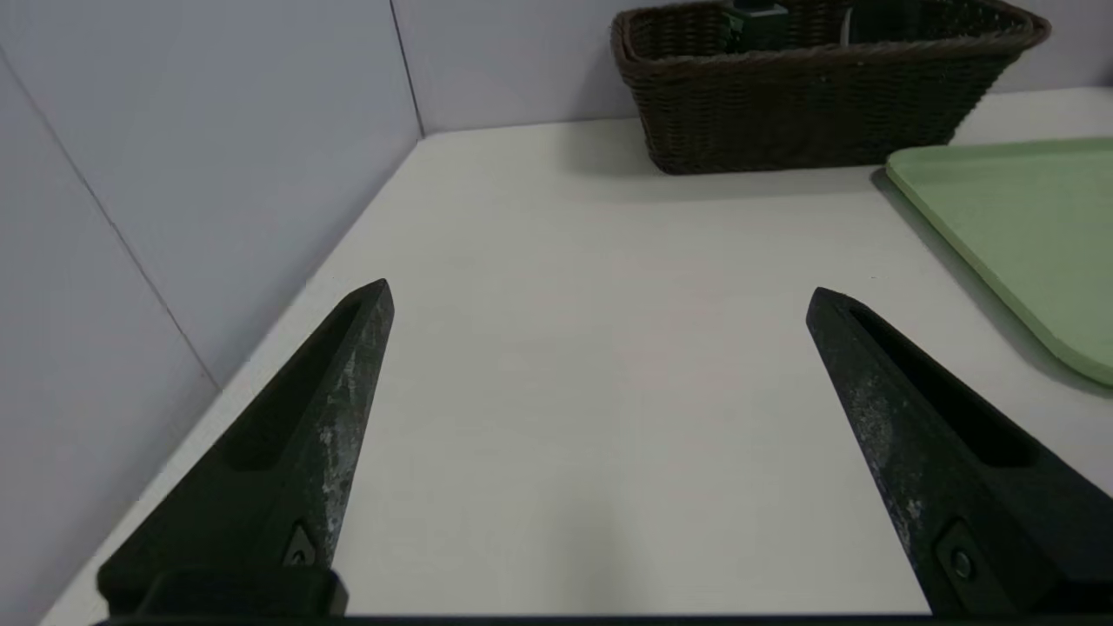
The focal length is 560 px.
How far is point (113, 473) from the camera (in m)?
0.265
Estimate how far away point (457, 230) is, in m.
0.440
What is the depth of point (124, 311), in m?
0.276
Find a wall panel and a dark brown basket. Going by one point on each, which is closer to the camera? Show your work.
Wall panel: pixel (173, 156), depth ≈ 30.7 cm
Dark brown basket: pixel (809, 112), depth ≈ 41.9 cm
Depths: 30.7 < 41.9
Closer: wall panel
